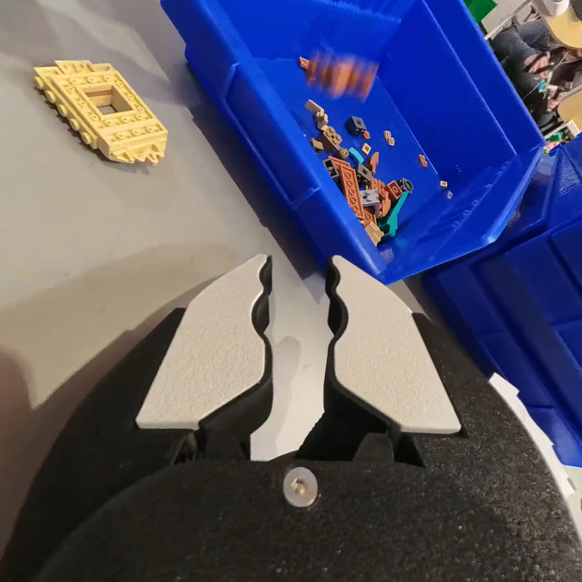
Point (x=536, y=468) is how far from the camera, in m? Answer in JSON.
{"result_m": 0.057}
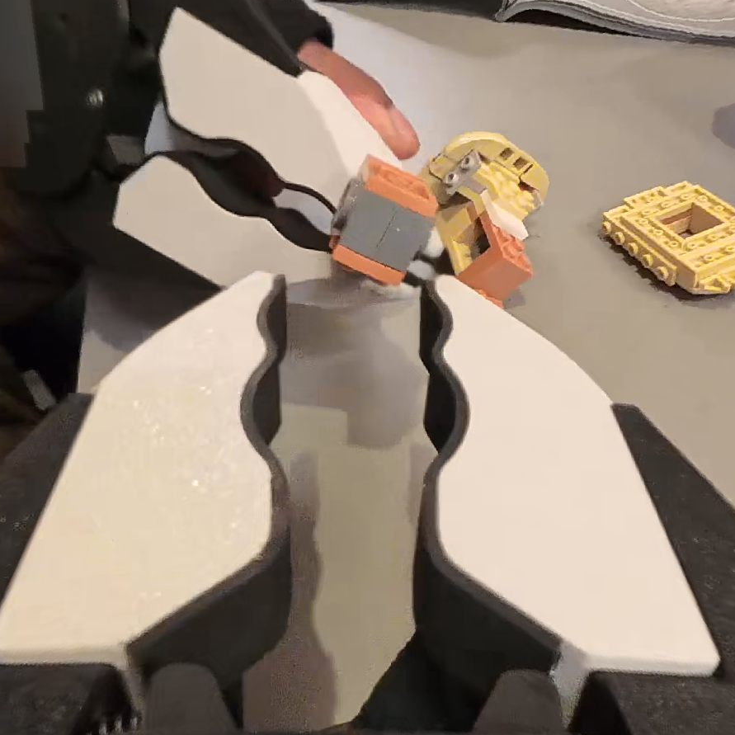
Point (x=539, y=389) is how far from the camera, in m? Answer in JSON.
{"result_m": 0.098}
